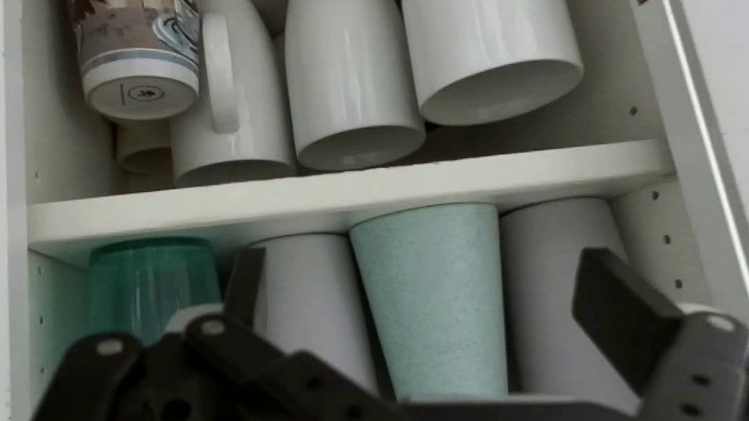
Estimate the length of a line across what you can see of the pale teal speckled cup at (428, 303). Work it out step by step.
Physical span ≈ 7.2 cm
Opposite edges: (369, 307), (502, 299)
Span in pixels = √((502 − 369)² + (307 − 299)²) = 133 px
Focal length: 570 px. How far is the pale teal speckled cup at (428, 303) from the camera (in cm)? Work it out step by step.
Depth = focal length × physical span ÷ span in pixels = 570 × 7.2 ÷ 133 = 30.9 cm
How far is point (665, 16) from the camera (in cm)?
27.1
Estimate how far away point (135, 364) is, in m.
0.104
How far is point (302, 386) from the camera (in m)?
0.091
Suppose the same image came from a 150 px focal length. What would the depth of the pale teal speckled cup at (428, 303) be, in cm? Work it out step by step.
Depth = focal length × physical span ÷ span in pixels = 150 × 7.2 ÷ 133 = 8.1 cm
